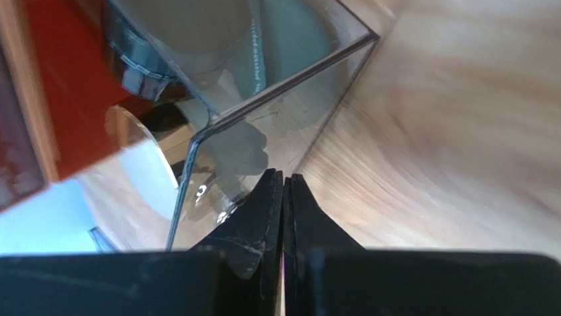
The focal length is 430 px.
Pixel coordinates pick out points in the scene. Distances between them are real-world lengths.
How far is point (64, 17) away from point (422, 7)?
0.411 ft

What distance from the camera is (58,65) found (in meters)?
0.17

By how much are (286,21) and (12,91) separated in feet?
0.35

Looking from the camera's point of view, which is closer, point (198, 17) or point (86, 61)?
point (198, 17)

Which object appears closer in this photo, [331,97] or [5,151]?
[331,97]

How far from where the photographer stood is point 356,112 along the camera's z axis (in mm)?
152

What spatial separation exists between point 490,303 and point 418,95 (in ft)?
0.34

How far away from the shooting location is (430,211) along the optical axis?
0.489 feet

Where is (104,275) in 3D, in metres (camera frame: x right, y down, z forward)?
(-0.014, 0.009, 0.034)

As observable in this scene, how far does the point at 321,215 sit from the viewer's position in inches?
3.97

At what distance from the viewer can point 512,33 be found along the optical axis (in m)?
0.10

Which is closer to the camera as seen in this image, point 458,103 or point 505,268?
point 505,268

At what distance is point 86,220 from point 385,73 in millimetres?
657

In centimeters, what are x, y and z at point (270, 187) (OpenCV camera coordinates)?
(-0.3, 0.8, 12.2)

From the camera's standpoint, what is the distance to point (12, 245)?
62.6cm

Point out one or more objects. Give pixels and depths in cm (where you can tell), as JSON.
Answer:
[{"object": "drawer wall", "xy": [286, 41], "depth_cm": 13.2}, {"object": "jar", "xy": [150, 149]}, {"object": "pot", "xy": [133, 55], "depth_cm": 15.7}]

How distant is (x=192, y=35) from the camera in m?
0.12

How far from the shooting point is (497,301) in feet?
0.11
